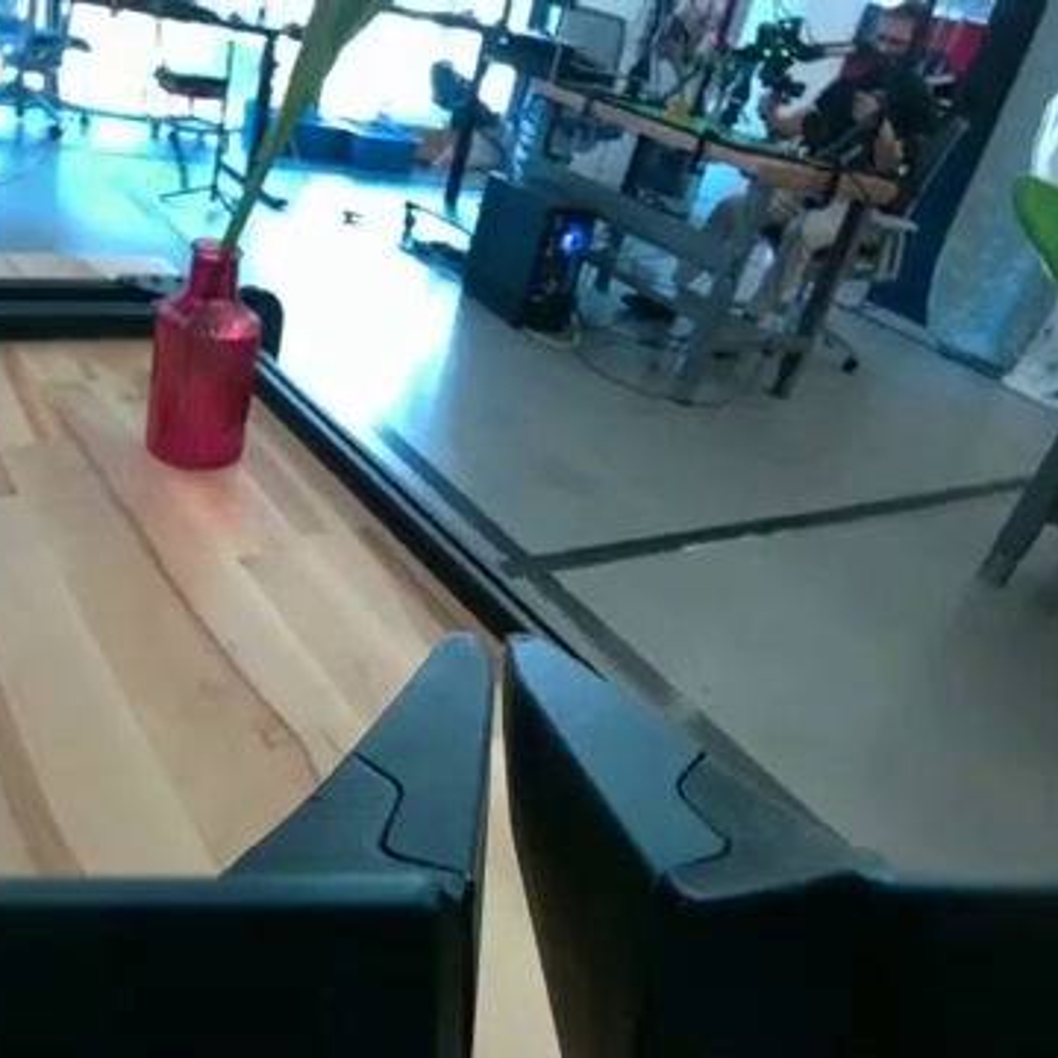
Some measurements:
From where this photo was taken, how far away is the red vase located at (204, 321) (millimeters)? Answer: I'd say 536 mm.
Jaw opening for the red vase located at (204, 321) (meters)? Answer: Maybe 0.06 m.
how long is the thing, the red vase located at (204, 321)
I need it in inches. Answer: Somewhere around 5 in.
